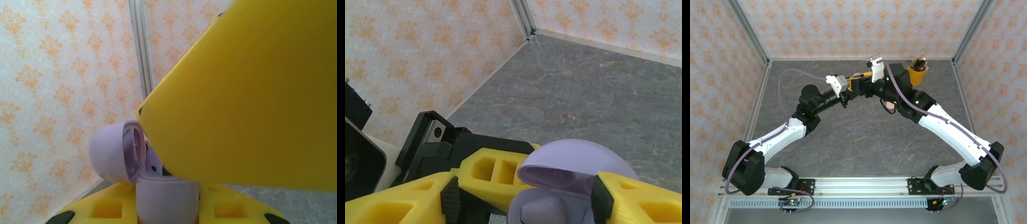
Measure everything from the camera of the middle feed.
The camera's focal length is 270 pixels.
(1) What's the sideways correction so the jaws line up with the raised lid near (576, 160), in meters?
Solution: It comes to 0.018 meters to the right.
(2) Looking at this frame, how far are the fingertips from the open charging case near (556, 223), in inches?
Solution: Close to 0.8 inches.
